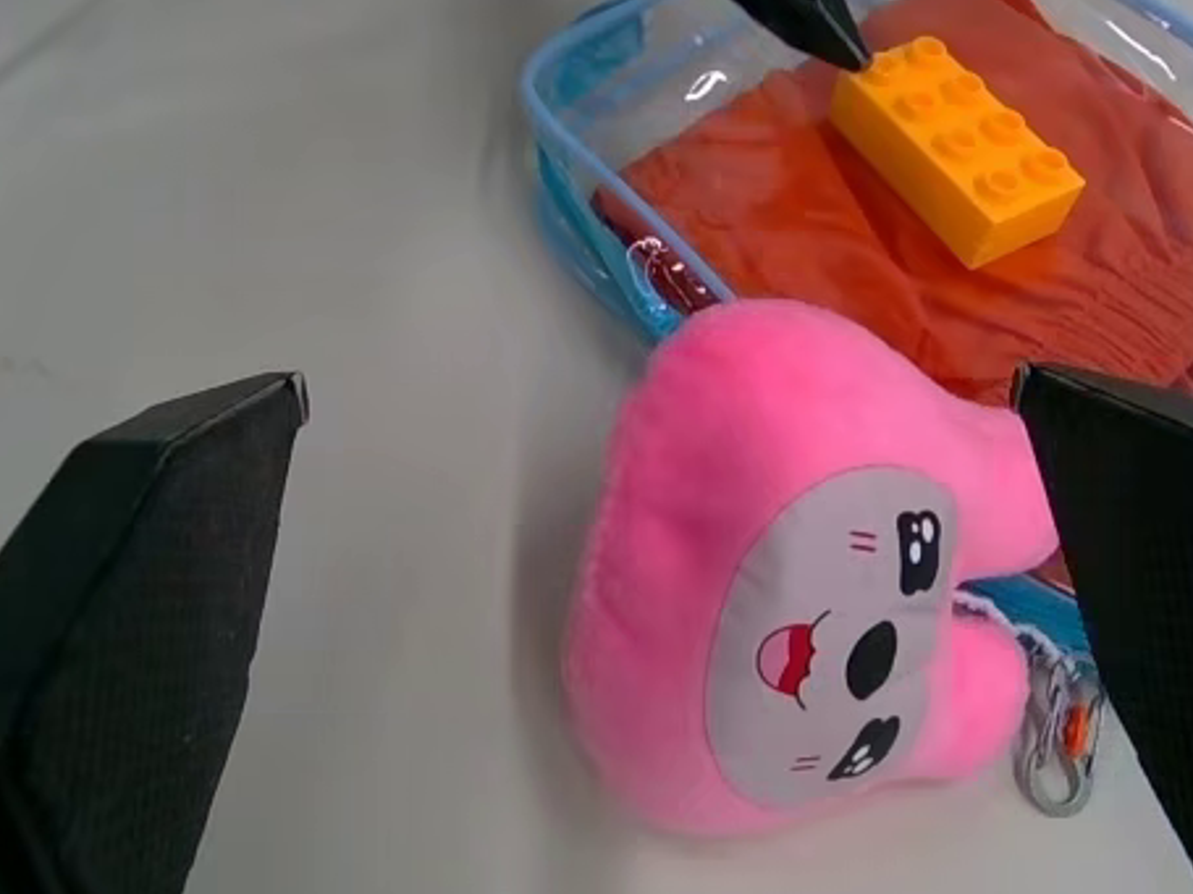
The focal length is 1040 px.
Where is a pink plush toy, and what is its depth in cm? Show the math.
Location: (774, 661)
Endpoints: (760, 826), (870, 335)
Apparent size = √((870 - 760)² + (826 - 335)²) = 503 px
True size ≈ 9.0 cm
Depth = focal length × true size / apparent size = 1040 × 9.0 / 503 = 18.6 cm
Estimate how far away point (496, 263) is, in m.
0.28
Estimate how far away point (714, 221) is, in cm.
27.0
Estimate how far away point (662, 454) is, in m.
0.18
